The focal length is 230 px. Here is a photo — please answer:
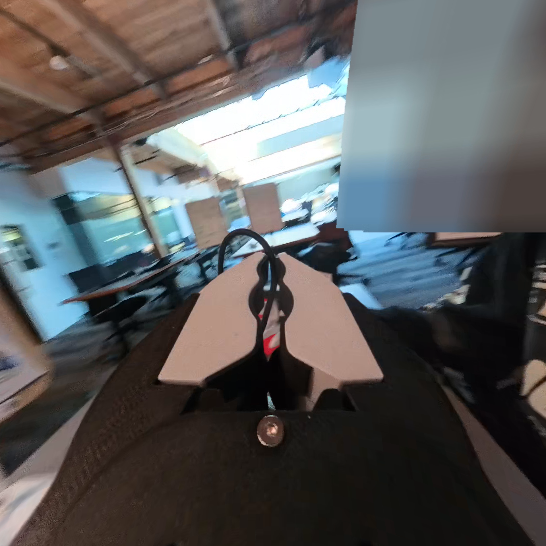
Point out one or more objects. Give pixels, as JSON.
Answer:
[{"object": "thin black usb cable", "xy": [273, 271]}]

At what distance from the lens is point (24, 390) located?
345mm

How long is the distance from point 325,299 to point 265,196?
5.117 ft

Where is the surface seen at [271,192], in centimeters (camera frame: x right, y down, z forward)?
(-1.3, -54.8, 155.8)

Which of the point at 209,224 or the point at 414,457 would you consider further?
the point at 209,224

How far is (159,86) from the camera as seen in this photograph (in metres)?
3.580

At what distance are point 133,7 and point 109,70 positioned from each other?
106.5cm

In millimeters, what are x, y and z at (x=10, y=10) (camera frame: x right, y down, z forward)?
(-2501, -2501, 2181)

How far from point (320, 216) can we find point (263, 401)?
3733 mm

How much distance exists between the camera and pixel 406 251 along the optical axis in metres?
3.208

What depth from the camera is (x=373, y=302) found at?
641 mm

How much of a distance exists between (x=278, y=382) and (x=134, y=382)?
0.995 feet

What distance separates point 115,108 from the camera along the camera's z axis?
3.947 meters

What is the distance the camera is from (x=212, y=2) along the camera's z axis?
2377 millimetres

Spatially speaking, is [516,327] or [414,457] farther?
[516,327]

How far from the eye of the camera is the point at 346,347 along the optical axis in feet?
0.238

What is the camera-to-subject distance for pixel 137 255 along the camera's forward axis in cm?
392.3
